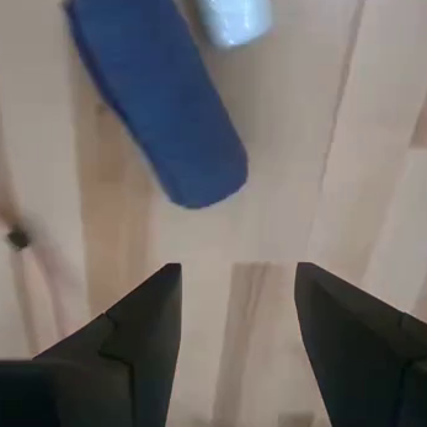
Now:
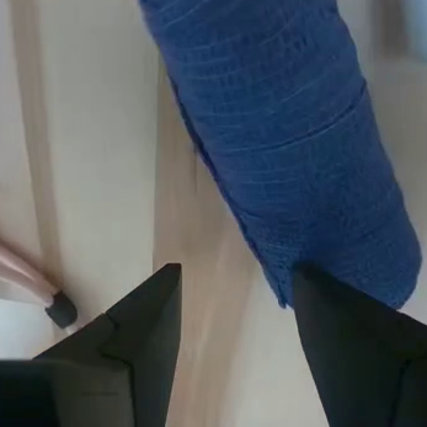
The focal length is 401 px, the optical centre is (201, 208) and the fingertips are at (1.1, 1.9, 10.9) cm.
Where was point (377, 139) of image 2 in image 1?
[218, 97]
